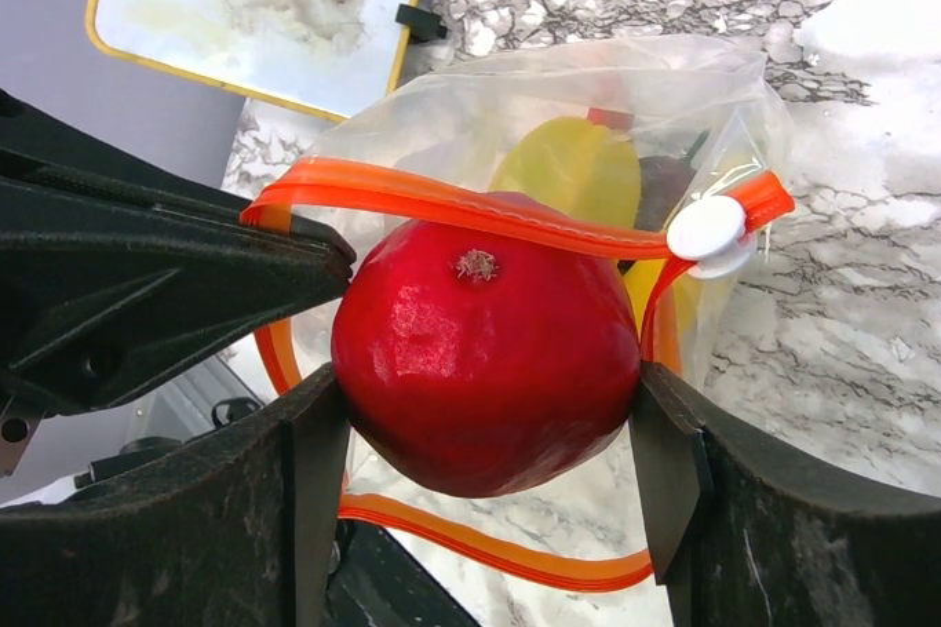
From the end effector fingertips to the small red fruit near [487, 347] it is 3.9 centimeters.
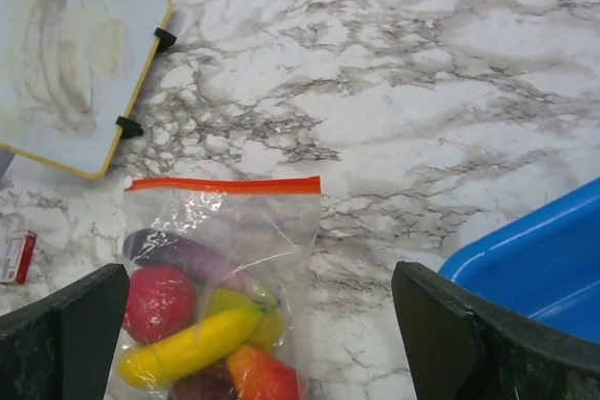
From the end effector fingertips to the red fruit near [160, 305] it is 27.4 centimeters.
